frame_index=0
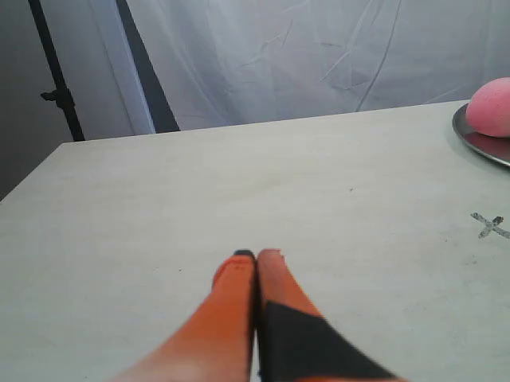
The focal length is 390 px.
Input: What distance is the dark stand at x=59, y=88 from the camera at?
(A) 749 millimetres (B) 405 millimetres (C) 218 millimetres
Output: (A) 749 millimetres
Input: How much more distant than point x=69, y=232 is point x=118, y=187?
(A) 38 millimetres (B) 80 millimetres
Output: (B) 80 millimetres
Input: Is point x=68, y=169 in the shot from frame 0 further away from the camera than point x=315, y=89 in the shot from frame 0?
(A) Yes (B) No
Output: (B) No
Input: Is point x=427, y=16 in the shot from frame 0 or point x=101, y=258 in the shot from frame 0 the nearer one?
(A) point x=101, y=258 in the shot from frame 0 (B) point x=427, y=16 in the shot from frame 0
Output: (A) point x=101, y=258 in the shot from frame 0
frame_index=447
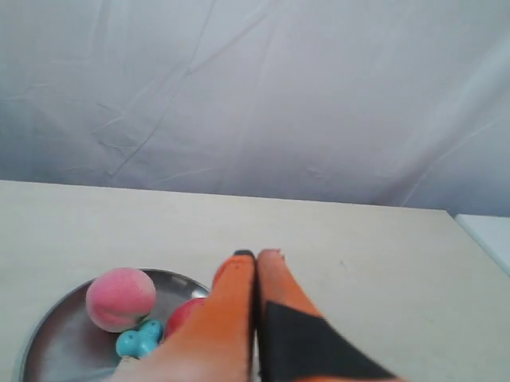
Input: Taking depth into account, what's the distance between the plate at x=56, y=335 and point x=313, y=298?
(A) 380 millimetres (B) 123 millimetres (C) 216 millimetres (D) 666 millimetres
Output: (A) 380 millimetres
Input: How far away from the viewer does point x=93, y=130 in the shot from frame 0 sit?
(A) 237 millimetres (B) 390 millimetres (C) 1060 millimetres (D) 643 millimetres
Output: (C) 1060 millimetres
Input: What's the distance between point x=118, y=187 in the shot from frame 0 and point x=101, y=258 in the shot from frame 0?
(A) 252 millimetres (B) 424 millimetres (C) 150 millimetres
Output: (C) 150 millimetres
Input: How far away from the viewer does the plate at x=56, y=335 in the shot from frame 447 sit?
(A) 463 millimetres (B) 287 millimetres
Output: (A) 463 millimetres
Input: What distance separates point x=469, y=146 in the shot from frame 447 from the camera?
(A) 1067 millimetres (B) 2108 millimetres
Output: (A) 1067 millimetres
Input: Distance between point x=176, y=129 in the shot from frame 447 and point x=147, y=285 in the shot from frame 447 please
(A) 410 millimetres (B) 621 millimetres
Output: (A) 410 millimetres
